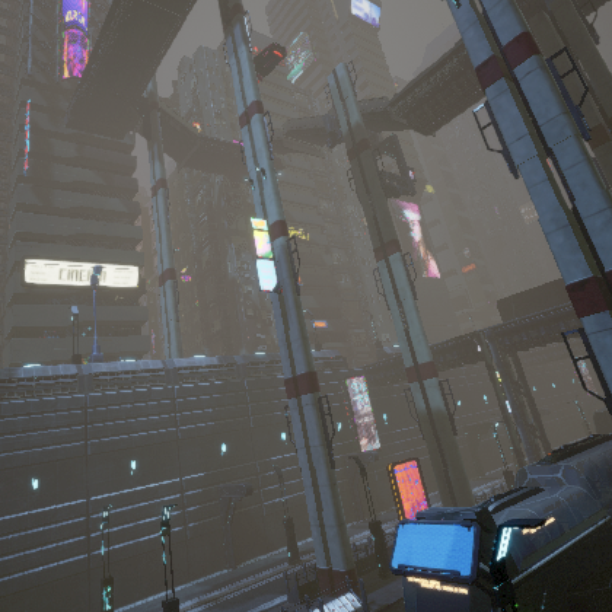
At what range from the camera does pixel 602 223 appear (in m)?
14.7

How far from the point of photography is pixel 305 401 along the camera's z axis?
25.3m

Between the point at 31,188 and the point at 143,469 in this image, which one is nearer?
the point at 143,469

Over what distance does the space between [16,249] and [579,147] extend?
43.0 m

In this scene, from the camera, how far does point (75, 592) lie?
88.9 feet

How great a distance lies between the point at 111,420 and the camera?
3053cm

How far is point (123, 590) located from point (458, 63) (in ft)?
131

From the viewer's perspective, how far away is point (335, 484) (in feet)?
79.6

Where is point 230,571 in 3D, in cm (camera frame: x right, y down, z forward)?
(-494, 1664, 3178)

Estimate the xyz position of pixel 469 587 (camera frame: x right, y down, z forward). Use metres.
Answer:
(3.71, 6.38, 11.91)

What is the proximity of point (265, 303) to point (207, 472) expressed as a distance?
26410mm

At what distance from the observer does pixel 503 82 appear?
55.3 ft

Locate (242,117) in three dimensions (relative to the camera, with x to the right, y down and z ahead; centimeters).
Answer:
(-442, -1307, 3053)

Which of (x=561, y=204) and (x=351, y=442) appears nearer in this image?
(x=561, y=204)

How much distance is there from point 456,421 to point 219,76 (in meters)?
54.3

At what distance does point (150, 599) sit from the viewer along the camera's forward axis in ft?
94.5

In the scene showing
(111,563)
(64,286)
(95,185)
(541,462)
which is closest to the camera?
(541,462)

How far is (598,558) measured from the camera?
15.0m

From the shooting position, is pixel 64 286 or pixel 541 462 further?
pixel 64 286

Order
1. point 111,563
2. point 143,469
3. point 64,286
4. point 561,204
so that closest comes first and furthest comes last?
1. point 561,204
2. point 111,563
3. point 143,469
4. point 64,286

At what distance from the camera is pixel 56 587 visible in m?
26.6

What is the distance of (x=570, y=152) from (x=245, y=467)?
96.2 feet

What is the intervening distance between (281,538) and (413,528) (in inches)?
992
